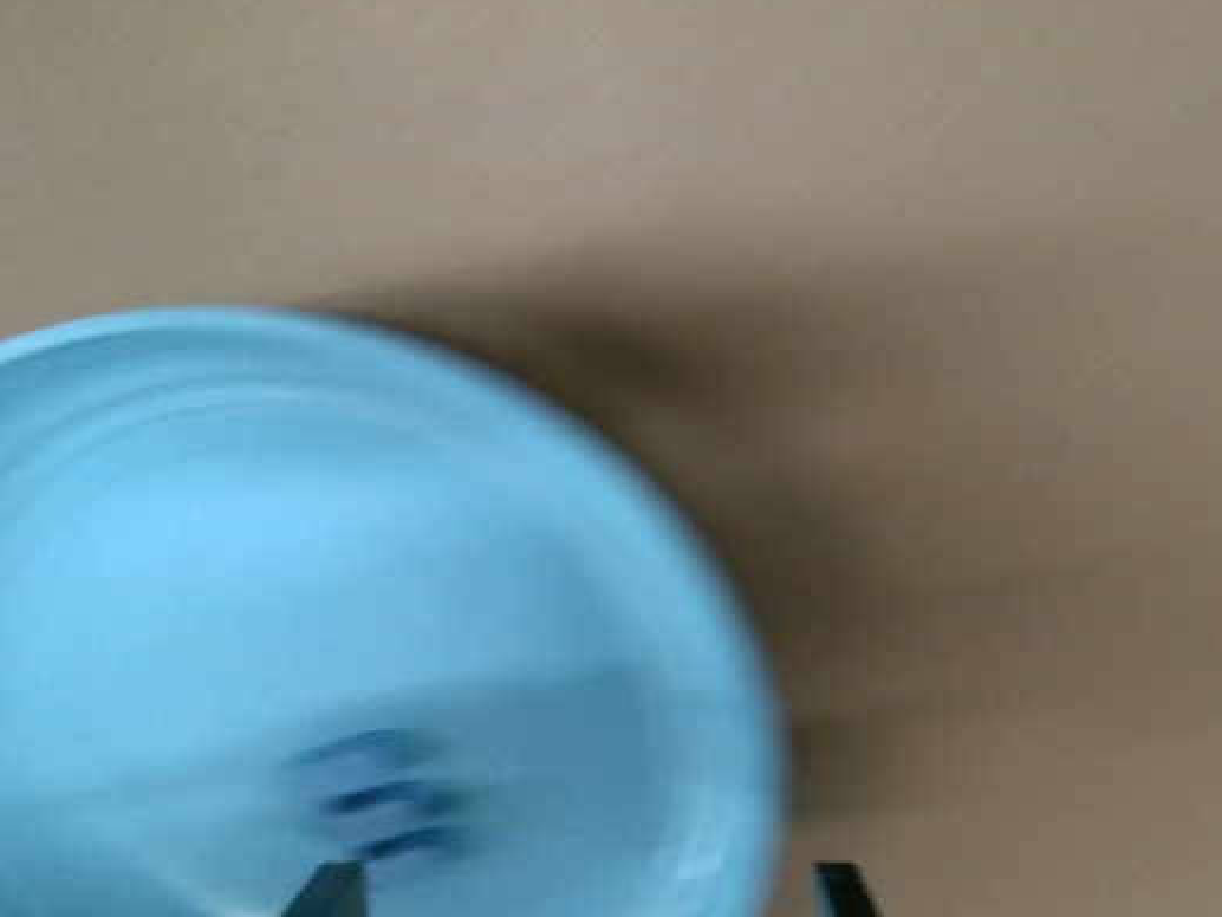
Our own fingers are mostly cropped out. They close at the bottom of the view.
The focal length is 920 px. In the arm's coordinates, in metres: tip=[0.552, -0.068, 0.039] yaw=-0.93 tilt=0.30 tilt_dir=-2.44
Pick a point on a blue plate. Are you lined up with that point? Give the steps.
Blue plate: pixel (265, 596)
Where the gripper would land: (596, 767)
Gap right in the image ≈ -0.067 m
Gap up in the image ≈ 0.041 m
Image right, in the arm's axes = (cos(yaw), sin(yaw)) = (cos(-0.93), sin(-0.93)) = (0.598, -0.802)
Image up, in the arm's axes = (-sin(yaw), cos(yaw)) = (0.802, 0.598)
Move = gap right × image right + gap up × image up = -0.067 × (0.598, -0.802) + 0.041 × (0.802, 0.598) = (-0.007, 0.078) m
Goal = tip + move = (0.552, -0.068) + (-0.007, 0.078) = (0.545, 0.010) m
Distance to move = √((-0.007)² + 0.078²) = 0.078 m
Lined up (within 0.02 m)? 0.078 ≥ 0.02, so no
